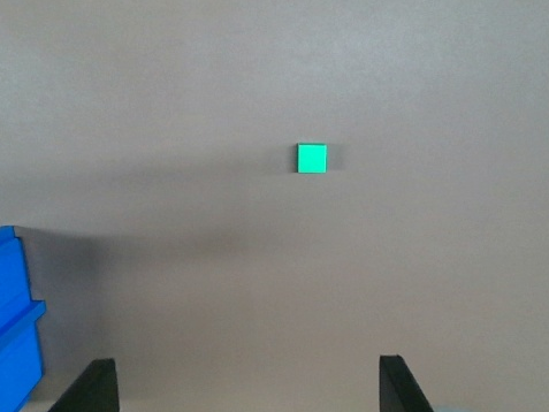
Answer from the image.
Is the green cube at pixel 312,159 nearer than 77 centimetres to the camera or not?
yes
Let me check the distance from the surface at 43,234 to the surface at 100,295. Give it in centimeters.
12 centimetres
What's the distance from my viewpoint to the surface at 225,384? Give it in centimeters.
69 centimetres
What is the depth value of the surface at 467,266? Give it in centimeters.
62 centimetres
What's the depth of the surface at 100,295 in this frame? Give it in centimeters.
66 centimetres
The surface at 15,364 from the green cube at pixel 312,159, distance? Give it in centimeters.
48 centimetres
distance the surface at 200,160 and the surface at 467,266
Give it in centimeters.
40 centimetres
